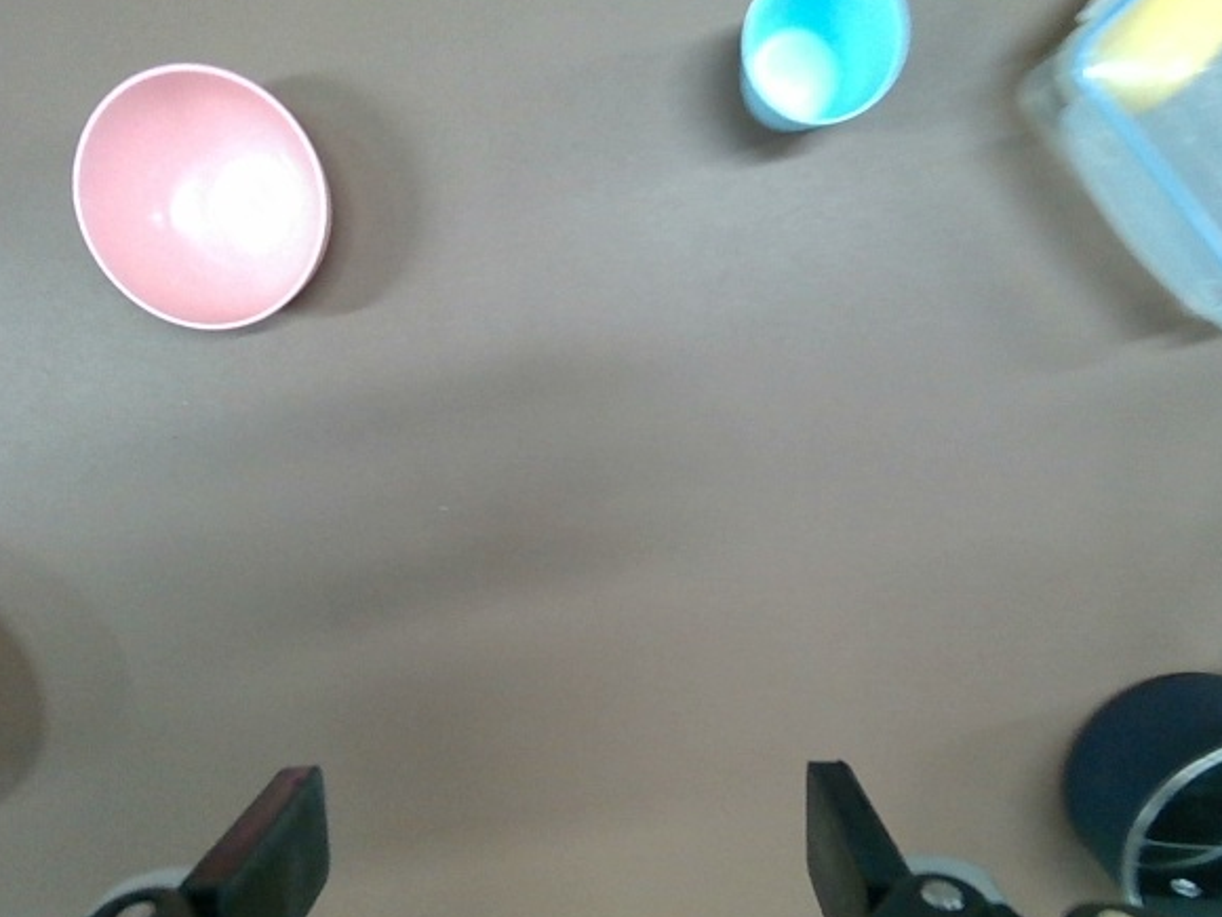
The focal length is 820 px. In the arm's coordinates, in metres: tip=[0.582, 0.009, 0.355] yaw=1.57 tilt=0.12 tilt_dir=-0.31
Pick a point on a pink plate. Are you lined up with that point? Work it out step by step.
Pink plate: pixel (201, 194)
Going straight down, the gripper lands at: (622, 442)
Offset right in the image ≈ -0.242 m
Offset up in the image ≈ 0.152 m
Image right, in the arm's axes = (cos(yaw), sin(yaw)) = (cos(1.57), sin(1.57)) = (0.001, 1.000)
Image up, in the arm's axes = (-sin(yaw), cos(yaw)) = (-1.000, 0.001)
Move = offset right · image right + offset up · image up = -0.242 · (0.001, 1.000) + 0.152 · (-1.000, 0.001) = (-0.152, -0.242) m
Target = tip + move = (0.582, 0.009) + (-0.152, -0.242) = (0.430, -0.233) m
Distance to move = √((-0.152)² + (-0.242)²) = 0.286 m
Lined up (within 0.02 m)? 0.286 ≥ 0.02, so no
